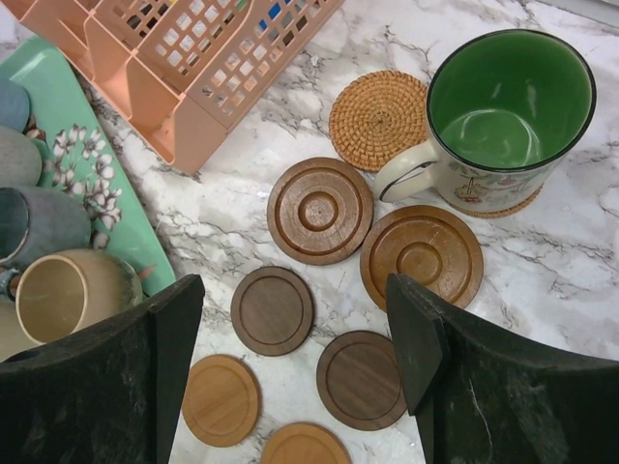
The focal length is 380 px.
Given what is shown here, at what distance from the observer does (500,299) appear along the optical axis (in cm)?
33.5

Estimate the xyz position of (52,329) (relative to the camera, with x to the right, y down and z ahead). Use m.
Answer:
(-0.256, 0.095, 0.373)

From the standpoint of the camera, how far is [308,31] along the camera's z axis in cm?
41.1

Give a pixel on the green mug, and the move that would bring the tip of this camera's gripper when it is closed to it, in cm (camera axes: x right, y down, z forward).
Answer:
(508, 97), offset (17.5, -13.5, 17.3)

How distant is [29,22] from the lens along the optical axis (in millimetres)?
429

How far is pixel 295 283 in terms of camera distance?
1.247 feet

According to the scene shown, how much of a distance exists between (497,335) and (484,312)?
281mm

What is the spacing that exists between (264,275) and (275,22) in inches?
9.85

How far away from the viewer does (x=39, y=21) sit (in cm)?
43.5

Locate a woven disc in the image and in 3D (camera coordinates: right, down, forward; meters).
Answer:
(377,118), at (0.067, -0.116, 0.384)

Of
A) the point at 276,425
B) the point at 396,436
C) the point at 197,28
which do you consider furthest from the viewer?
the point at 197,28

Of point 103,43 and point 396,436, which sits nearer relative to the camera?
point 396,436

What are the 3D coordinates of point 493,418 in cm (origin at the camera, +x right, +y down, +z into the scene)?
(3.2, 3.2, 6.6)

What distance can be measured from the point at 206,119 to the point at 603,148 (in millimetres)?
370

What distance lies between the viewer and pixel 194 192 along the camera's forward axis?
0.434m

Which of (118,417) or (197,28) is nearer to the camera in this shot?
(118,417)

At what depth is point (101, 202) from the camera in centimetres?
46.3

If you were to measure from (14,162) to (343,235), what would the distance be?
0.395 m

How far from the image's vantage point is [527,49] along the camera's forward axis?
26.2 cm
